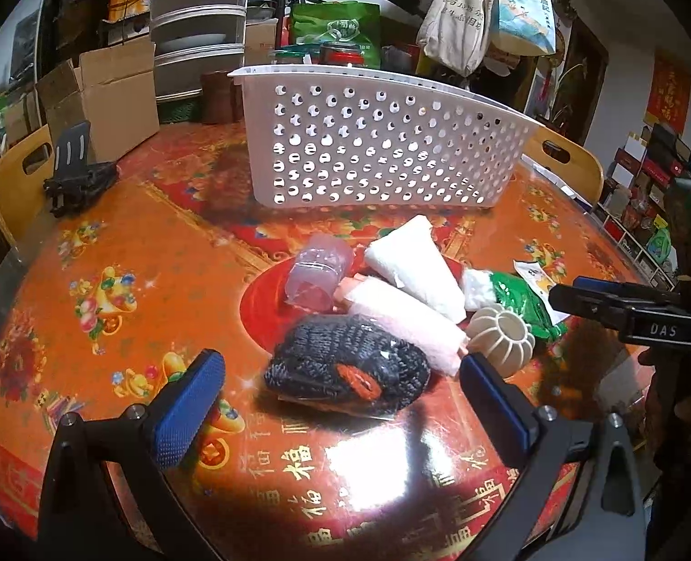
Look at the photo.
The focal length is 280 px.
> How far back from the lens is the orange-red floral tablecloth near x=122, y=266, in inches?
7 in
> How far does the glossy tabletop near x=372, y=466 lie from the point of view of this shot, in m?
0.11 m
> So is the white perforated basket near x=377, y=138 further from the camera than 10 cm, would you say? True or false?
true
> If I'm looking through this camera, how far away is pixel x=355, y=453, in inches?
5 in
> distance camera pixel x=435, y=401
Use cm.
14 cm
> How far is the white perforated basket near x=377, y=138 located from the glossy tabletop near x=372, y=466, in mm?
210 mm
